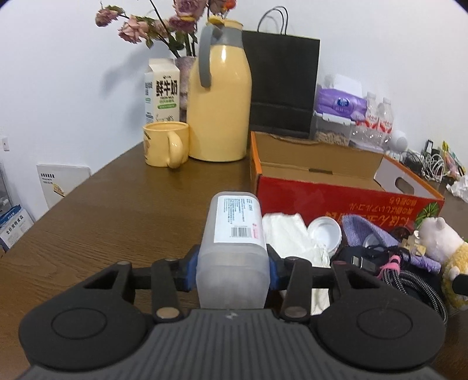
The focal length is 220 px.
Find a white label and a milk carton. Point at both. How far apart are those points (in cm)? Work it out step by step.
White label: pixel (237, 214), depth ≈ 14.6 cm
Milk carton: pixel (163, 74), depth ≈ 45.2 cm
Offset in the image plane ≈ 35.0 cm
Depth offset = 45.2 - 14.6 = 30.6 cm
Straight-line distance = √(offset in the image plane² + depth offset²) = √(35.0² + 30.6²) = 46.5 cm
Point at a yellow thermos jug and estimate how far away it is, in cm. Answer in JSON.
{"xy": [220, 85], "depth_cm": 38.6}
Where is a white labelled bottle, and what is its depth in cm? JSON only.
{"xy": [233, 267], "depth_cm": 10.8}
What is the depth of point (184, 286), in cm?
9.9
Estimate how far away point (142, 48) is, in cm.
56.5
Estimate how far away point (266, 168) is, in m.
0.450
